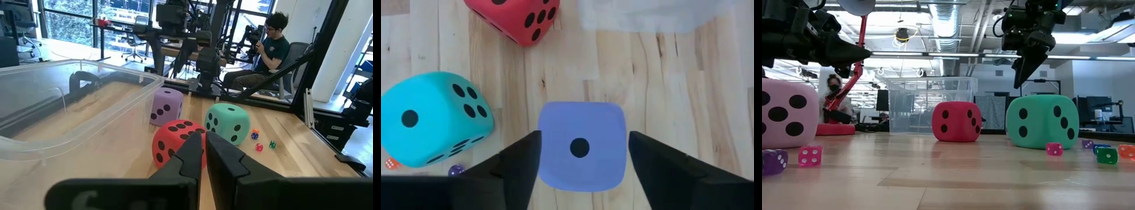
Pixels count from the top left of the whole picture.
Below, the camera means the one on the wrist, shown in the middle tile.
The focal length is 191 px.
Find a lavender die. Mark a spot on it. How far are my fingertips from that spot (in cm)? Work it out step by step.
Where the fingertips would meet: pixel (586, 138), depth: about 10.9 cm
Lavender die: pixel (581, 145), depth: about 16.2 cm
Forward = object depth - fingertip depth = 16.2 - 10.9 = 5.3 cm
Right of the fingertips: about 0.1 cm
Down from the fingertips: about 1.5 cm
Total distance = sqrt(forward^2 + right^2 + down^2) = sqrt(5.3^2 + 0.1^2 + 1.5^2) = 5.5 cm
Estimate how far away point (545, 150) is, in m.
0.17
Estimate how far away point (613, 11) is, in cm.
25.2
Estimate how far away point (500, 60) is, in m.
0.26
